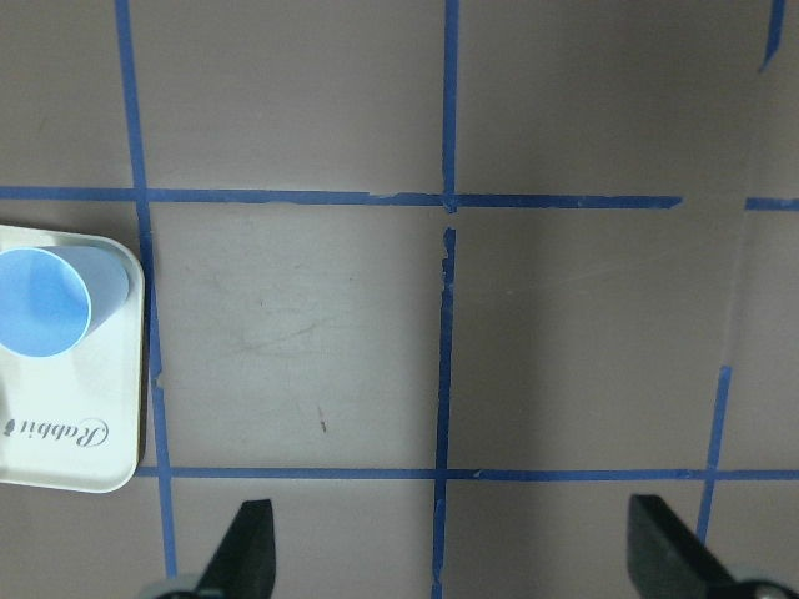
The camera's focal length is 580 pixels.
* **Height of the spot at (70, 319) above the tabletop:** 19mm.
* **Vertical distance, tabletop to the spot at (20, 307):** 48mm.
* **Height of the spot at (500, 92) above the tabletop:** 0mm.
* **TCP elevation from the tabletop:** 318mm.
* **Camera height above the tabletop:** 461mm.
